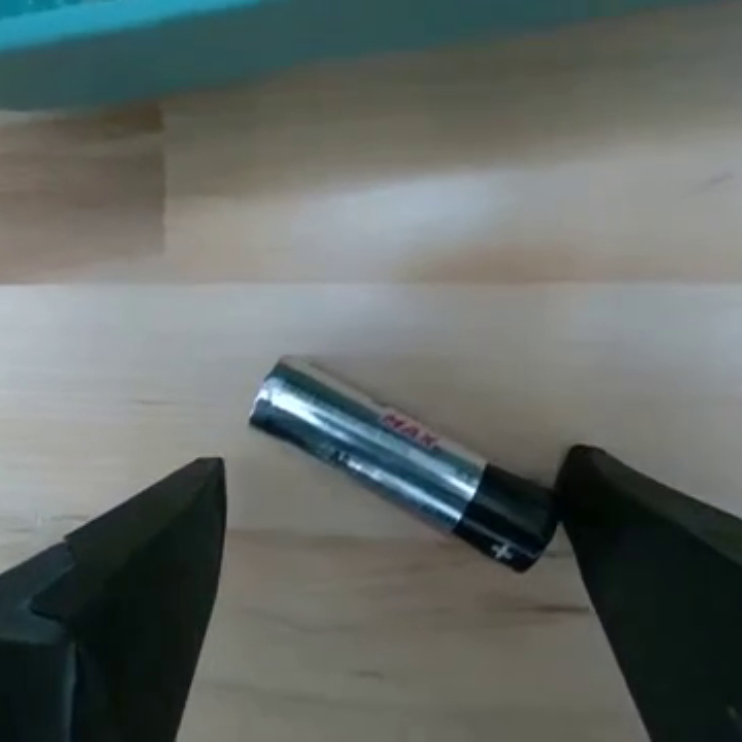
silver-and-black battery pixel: column 402, row 464
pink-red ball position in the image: no pink-red ball visible
